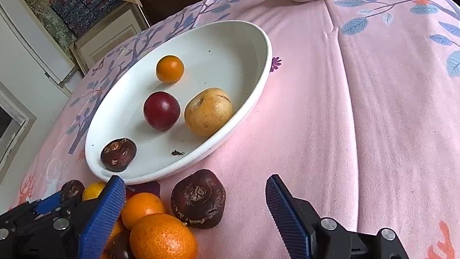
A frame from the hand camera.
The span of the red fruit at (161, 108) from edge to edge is 3.7 cm.
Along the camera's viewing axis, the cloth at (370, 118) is 13.2 cm out.
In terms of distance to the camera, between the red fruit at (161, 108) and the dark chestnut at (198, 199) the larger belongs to the red fruit.
